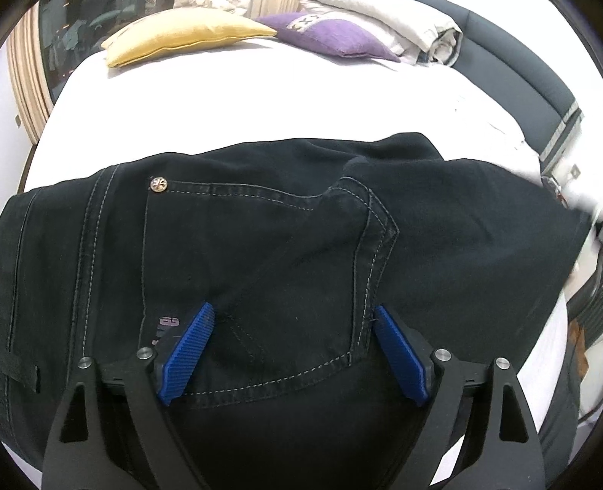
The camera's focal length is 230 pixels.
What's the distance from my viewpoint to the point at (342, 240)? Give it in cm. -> 12.3 cm
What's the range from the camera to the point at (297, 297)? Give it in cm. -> 11.1 cm
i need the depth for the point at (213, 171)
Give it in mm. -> 139 mm
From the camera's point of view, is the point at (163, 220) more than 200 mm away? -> No
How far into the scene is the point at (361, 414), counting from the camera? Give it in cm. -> 8.4 cm
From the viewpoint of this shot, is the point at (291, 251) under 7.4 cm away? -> No
